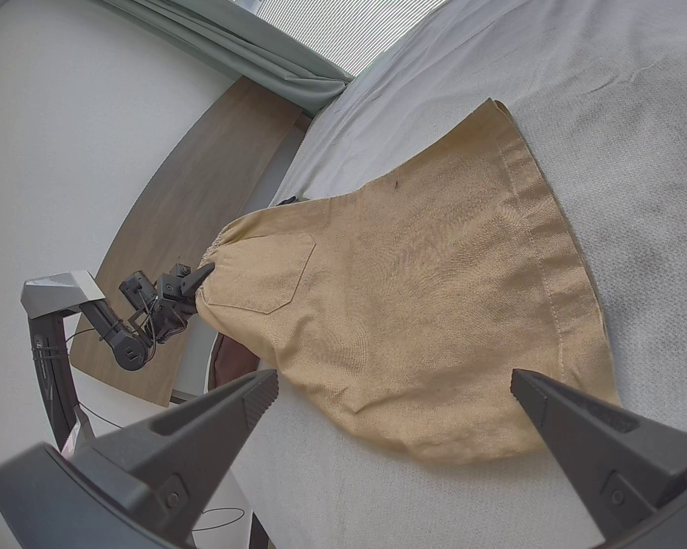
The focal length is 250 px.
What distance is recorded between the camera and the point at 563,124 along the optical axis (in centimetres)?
11.9

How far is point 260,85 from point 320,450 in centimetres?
155.2

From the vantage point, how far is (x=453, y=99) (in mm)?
253

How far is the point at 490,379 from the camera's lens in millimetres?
121

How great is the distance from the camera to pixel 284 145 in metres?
1.185

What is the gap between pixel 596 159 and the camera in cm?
9.6

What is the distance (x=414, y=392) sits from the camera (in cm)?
15.5

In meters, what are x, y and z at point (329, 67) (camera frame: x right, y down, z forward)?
(-0.107, -0.982, 1.002)

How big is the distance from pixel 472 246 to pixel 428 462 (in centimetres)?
14.0

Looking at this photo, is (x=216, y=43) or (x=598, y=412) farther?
(x=216, y=43)

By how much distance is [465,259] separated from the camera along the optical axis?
16.2 cm

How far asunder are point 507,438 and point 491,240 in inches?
4.62

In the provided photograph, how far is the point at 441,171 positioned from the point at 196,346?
3.253ft

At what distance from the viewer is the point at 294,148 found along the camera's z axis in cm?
121.2

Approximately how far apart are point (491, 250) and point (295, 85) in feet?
4.351

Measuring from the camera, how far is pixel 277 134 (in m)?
1.170

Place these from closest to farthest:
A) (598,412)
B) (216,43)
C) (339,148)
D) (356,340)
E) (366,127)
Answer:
(598,412) → (356,340) → (366,127) → (339,148) → (216,43)

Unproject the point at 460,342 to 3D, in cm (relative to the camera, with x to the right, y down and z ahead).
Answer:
(6.9, 4.2, 14.1)

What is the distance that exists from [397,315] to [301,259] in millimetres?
165

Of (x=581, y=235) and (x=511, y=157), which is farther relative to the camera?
(x=511, y=157)

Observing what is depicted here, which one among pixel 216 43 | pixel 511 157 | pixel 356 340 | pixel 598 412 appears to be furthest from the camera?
pixel 216 43

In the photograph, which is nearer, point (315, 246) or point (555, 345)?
point (555, 345)

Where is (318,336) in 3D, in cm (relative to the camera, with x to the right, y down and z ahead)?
(-2.5, 6.0, 24.9)
